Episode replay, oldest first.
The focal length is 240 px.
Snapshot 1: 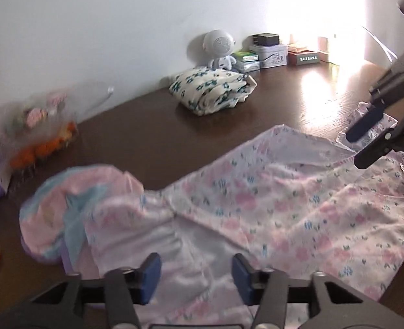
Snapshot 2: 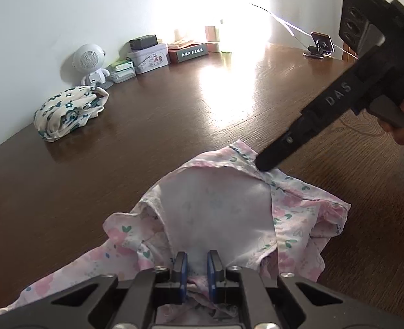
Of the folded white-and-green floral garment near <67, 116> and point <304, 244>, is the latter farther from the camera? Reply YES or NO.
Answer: NO
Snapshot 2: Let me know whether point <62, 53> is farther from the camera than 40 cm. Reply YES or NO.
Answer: YES
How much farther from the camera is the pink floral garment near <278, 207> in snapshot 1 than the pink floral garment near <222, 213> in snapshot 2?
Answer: 10.7 cm
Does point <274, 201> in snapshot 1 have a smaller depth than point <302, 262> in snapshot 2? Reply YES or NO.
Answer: NO
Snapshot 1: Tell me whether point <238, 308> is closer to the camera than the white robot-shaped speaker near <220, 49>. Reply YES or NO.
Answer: YES
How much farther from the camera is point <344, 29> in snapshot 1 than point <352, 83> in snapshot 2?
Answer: 62.0 cm
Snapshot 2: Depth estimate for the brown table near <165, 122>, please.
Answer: 35.5 cm
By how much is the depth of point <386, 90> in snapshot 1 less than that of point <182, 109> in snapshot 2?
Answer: 18.5 cm
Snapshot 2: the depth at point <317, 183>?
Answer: 21.8 cm
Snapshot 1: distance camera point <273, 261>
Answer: 20.6 cm
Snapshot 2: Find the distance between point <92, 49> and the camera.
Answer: 51.3 cm
